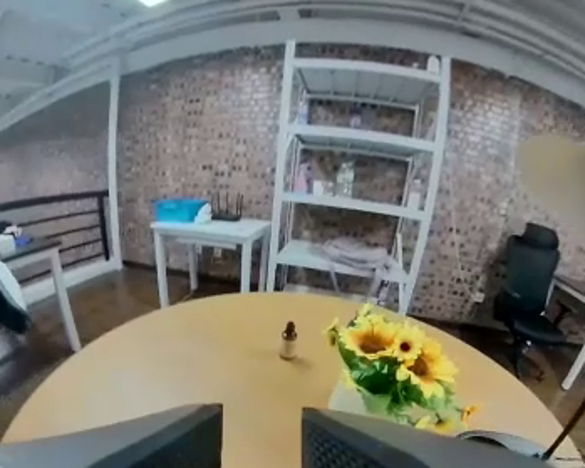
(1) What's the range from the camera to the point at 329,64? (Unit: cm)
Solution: 147 cm
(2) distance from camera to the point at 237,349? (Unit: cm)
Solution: 48 cm
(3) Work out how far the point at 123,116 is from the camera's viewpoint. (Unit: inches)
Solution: 102 in
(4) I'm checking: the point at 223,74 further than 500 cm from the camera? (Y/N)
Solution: N
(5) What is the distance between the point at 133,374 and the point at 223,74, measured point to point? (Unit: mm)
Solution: 2686 mm
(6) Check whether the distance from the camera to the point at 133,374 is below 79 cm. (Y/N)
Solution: Y
